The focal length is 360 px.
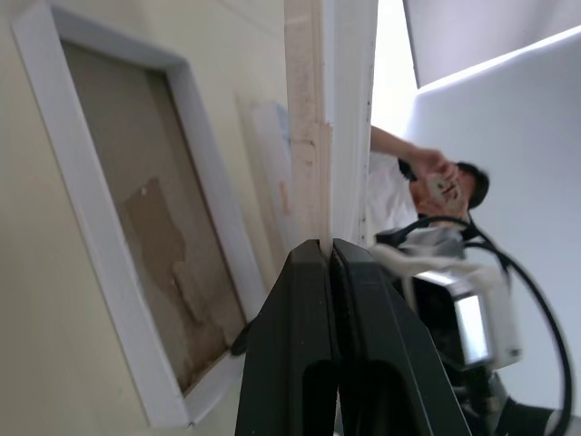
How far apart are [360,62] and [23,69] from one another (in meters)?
0.13

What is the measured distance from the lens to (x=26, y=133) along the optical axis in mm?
135

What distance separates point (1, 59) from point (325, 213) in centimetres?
13.8

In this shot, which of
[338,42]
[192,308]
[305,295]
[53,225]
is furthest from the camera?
[192,308]

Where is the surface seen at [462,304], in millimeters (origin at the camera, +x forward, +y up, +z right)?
(162, -39, 78)

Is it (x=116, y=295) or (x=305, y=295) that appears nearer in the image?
(x=305, y=295)

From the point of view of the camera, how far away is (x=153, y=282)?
0.17 meters

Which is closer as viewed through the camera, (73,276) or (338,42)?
(338,42)

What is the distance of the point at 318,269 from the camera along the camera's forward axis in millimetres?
77

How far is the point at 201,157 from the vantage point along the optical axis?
23.2 centimetres

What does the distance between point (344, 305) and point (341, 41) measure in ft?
0.22

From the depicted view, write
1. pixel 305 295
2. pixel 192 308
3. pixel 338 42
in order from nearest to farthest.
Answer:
pixel 305 295, pixel 338 42, pixel 192 308

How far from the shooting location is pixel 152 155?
195 millimetres

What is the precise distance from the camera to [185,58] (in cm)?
22.9

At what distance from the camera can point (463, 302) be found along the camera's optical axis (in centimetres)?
16.2

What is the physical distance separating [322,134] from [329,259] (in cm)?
3.2

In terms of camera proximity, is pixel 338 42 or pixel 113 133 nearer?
pixel 338 42

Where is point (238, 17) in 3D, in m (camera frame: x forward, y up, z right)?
(0.368, 0.209, -0.054)

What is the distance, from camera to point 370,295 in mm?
69

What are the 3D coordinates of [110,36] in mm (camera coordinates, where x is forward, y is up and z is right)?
(179, 93, -91)

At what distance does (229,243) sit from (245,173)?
77 millimetres

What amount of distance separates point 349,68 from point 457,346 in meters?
0.14

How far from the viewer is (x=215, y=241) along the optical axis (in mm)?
227
